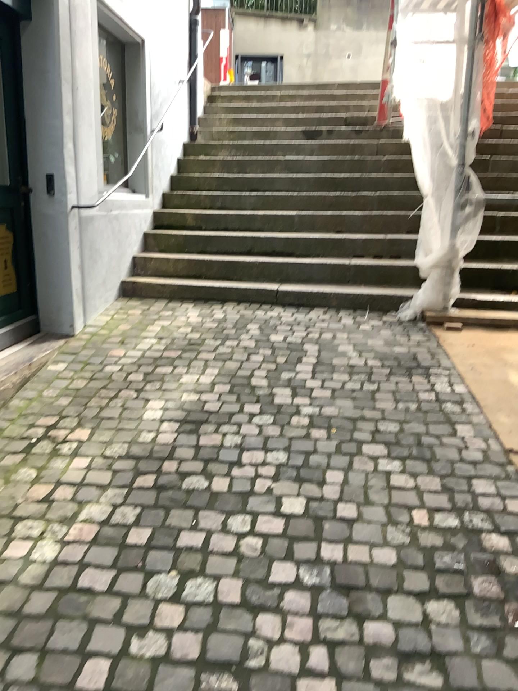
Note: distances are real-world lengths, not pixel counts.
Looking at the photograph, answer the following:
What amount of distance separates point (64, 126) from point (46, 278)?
3.05 feet

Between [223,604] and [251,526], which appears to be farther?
[251,526]

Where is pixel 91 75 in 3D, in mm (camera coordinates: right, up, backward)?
(-1077, 1700, -3729)

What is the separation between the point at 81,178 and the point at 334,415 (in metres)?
2.29

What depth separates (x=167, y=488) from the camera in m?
2.22

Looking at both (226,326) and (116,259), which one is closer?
(226,326)

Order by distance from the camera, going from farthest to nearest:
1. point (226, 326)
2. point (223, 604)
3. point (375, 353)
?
point (226, 326)
point (375, 353)
point (223, 604)

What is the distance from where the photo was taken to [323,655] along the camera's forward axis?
1.54m

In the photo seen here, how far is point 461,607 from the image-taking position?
1.69 metres

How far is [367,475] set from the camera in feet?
7.52

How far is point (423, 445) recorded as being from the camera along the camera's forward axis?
2479 mm

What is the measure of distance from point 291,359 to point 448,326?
44.4 inches

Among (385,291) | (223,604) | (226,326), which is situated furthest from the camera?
(385,291)

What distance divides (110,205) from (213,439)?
90.4 inches

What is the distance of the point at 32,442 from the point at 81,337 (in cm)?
120

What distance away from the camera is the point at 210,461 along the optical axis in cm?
239

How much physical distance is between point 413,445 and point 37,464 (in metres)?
1.58

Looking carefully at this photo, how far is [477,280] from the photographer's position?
434 centimetres

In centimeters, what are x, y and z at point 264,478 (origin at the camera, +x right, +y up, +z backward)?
(3, -56, -229)

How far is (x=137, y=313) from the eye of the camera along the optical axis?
4.09m

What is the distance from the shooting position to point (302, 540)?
1957 millimetres

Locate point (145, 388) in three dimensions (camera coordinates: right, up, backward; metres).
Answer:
(-0.59, -0.27, -3.02)

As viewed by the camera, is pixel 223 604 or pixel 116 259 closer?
pixel 223 604
